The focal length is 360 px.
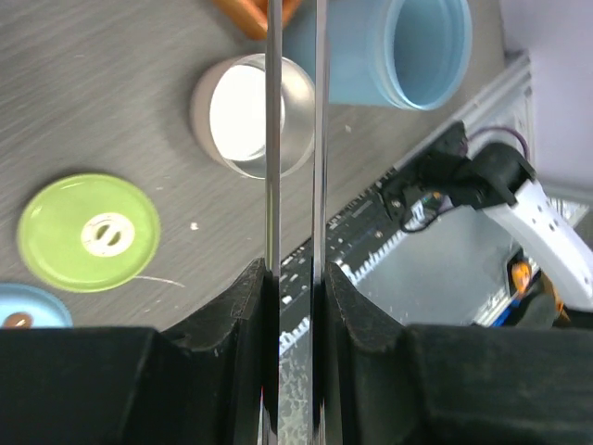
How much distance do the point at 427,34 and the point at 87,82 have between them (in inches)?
12.49

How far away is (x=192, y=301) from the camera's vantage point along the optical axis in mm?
428

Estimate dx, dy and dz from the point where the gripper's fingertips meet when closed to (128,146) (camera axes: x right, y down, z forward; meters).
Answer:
(-0.157, -0.090, 0.191)

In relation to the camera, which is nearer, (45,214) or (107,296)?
(45,214)

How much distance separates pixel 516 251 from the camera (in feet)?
2.845

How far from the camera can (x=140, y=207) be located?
35.1cm

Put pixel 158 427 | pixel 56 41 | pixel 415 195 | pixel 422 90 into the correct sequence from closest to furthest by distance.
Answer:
pixel 158 427 < pixel 56 41 < pixel 422 90 < pixel 415 195

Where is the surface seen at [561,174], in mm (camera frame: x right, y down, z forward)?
(558, -104, 758)

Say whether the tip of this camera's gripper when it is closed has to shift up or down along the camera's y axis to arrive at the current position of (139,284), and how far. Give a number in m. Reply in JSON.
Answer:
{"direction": "down", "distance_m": 0.047}

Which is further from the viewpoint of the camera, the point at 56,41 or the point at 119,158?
the point at 119,158

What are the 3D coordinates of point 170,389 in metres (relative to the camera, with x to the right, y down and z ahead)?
(-0.011, 0.015, 0.032)

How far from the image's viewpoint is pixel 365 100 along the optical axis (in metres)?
0.344

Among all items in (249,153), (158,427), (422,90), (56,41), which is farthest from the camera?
(249,153)

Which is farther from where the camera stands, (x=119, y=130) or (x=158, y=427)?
(x=119, y=130)

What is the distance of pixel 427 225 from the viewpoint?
0.625 metres

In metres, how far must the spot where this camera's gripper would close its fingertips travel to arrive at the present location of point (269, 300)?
0.052

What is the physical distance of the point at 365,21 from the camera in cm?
29.5

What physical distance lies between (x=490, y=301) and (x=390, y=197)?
508 millimetres

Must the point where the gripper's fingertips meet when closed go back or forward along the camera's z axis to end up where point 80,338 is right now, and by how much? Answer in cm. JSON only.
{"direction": "back", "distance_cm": 11.6}

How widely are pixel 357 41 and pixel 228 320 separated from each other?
0.289m

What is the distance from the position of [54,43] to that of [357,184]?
1.225ft

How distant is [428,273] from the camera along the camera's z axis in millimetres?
684

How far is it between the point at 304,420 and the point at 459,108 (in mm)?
579

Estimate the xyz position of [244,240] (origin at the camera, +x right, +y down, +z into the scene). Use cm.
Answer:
(-6.4, 2.0, 44.2)

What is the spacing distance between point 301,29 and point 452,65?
0.154m

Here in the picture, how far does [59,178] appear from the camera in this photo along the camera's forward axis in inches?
12.52

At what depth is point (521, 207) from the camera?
46.7 centimetres
